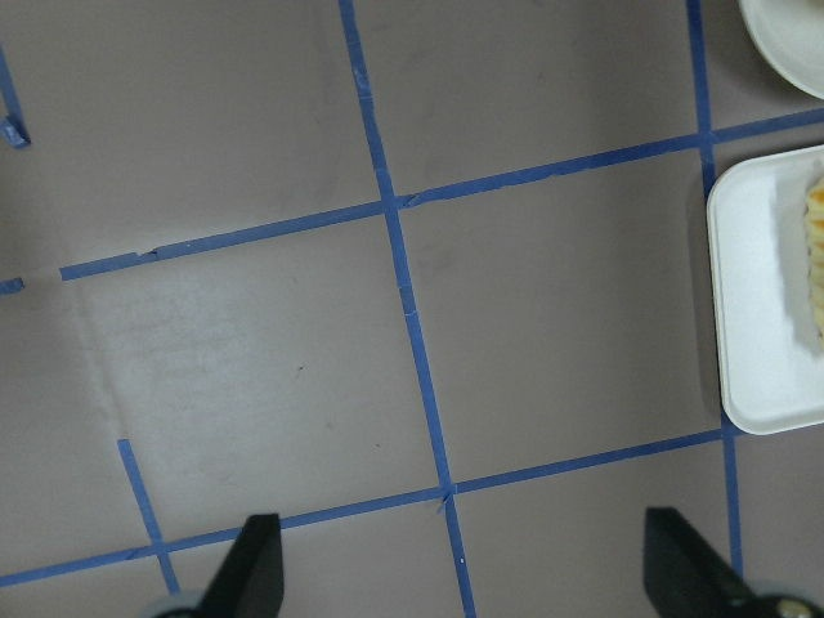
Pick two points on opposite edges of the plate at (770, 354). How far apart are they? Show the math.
Real size: about 22.5 cm
Edges: (766, 157), (766, 433)
Size in the image = 433 - 157 = 276 px
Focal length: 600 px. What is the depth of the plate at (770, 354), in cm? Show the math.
Distance from the camera = focal length * real size / size in the image = 600 * 22.5 / 276 = 48.9 cm
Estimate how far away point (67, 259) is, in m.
0.44
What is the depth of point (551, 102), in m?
0.43
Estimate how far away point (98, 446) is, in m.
0.48
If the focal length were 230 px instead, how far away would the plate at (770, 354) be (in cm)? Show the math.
Distance from the camera = focal length * real size / size in the image = 230 * 22.5 / 276 = 18.8 cm
